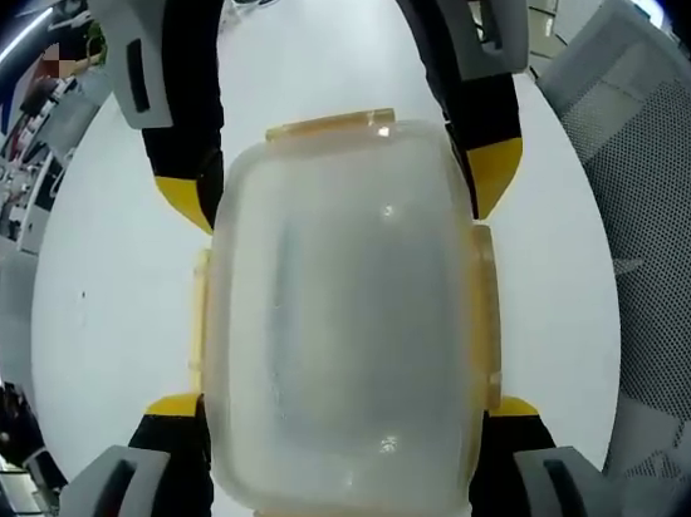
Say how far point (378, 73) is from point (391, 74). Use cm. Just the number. 1.3
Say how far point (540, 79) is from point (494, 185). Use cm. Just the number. 24.1
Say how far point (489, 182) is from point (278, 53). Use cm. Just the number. 34.6
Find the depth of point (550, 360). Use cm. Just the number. 11.9
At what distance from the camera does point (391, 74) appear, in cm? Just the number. 21.2
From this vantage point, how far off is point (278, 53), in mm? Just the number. 274
